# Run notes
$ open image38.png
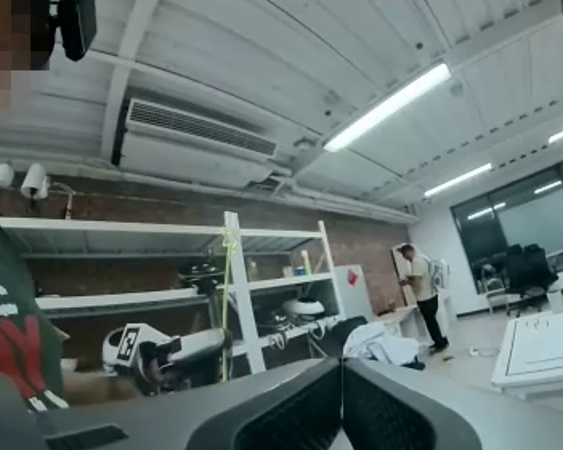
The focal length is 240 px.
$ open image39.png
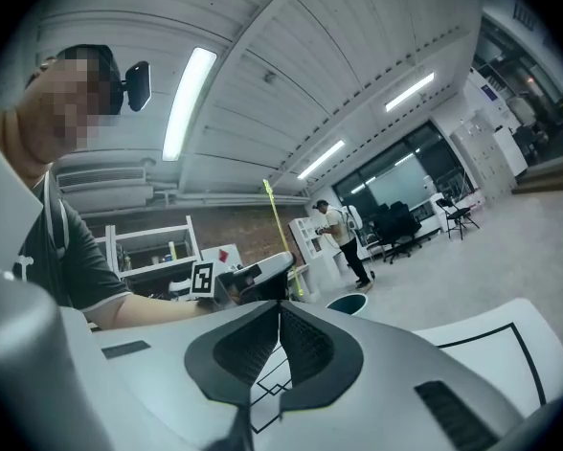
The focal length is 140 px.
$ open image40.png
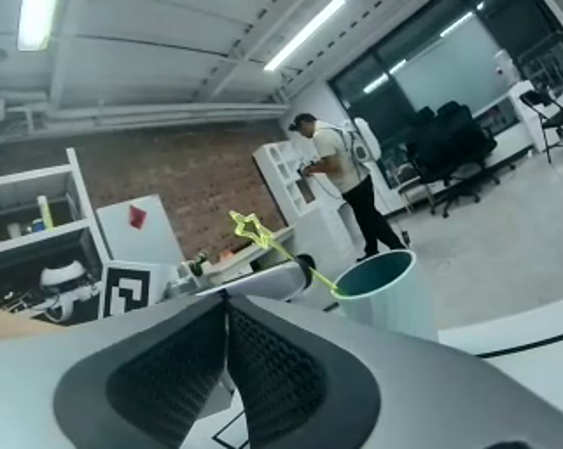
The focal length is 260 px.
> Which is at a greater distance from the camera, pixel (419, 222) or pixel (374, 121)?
It's pixel (374, 121).
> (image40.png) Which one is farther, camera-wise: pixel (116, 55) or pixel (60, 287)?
Looks like pixel (116, 55).
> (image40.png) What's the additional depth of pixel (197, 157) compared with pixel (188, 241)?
About 0.44 m further away.
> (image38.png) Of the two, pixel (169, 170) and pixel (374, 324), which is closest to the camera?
The nearer one is pixel (374, 324).
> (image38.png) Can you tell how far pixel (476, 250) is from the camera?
The depth is 4.32 m.
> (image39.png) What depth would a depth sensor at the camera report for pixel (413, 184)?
It's 3.11 m away.
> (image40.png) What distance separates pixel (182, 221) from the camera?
Roughly 2.84 m.
